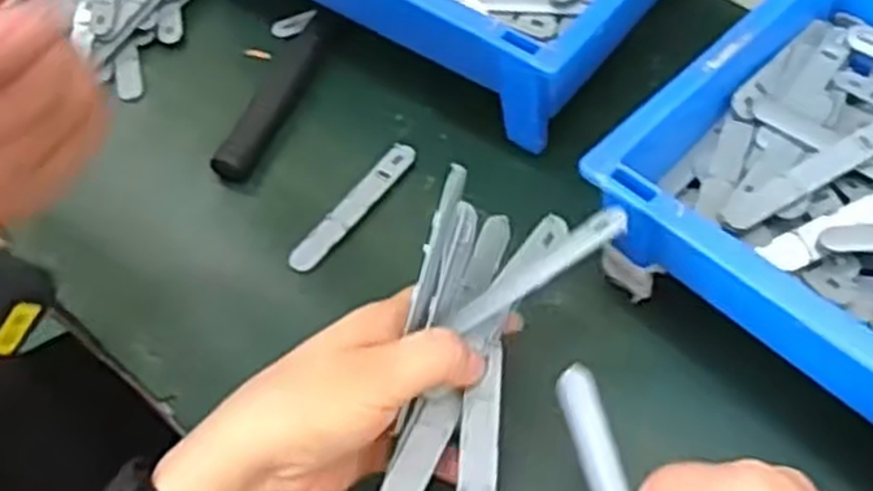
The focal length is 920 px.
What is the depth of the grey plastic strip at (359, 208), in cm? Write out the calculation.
Opposite edges: (412, 147), (293, 270)
Actual size ≈ 9.5 cm
Apparent size = √((412 - 293)² + (270 - 147)²) = 171 px
Depth = focal length · actual size / apparent size = 920 · 9.5 / 171 = 51.1 cm
